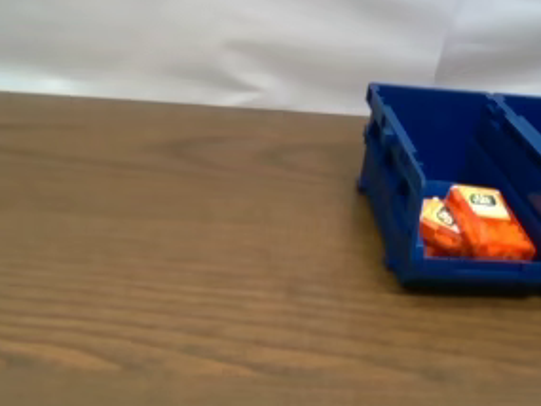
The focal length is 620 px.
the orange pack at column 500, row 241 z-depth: 37.7 centimetres.
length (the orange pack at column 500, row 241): 5.3 centimetres.
